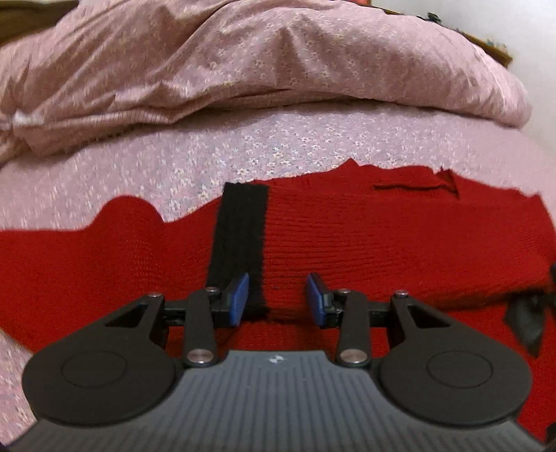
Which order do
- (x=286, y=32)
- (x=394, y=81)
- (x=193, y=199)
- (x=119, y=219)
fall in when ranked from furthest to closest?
(x=394, y=81) > (x=286, y=32) > (x=193, y=199) > (x=119, y=219)

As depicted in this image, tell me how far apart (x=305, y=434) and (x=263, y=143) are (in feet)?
1.038

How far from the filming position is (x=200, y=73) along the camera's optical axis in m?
0.317

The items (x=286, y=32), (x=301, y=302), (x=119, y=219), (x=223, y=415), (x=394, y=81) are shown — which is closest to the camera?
(x=223, y=415)

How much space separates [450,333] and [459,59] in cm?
63.1

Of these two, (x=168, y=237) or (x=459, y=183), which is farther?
(x=459, y=183)

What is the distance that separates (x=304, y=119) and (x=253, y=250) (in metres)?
0.264

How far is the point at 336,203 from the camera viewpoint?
0.687 feet

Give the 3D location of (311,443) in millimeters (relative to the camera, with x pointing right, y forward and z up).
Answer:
(6, 35, -41)

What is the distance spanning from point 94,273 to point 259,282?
13.1 cm

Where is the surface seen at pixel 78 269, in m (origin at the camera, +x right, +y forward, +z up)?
(-0.165, 0.168, -0.039)

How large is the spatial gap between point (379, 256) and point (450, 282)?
0.059m

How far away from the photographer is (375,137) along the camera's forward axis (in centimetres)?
34.7

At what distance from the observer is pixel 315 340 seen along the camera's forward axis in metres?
0.143

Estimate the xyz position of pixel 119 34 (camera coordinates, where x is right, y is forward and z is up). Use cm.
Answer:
(-23.3, 25.5, 27.3)

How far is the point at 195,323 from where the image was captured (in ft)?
0.253

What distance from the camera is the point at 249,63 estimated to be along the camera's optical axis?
31.0 centimetres

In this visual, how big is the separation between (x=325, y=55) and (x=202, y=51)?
7.17 inches

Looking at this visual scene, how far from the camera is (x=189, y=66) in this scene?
0.320 meters

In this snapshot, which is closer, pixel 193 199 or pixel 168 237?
pixel 168 237

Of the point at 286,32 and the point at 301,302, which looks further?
the point at 286,32

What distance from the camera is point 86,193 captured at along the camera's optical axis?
0.254 m

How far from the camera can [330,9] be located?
0.364m
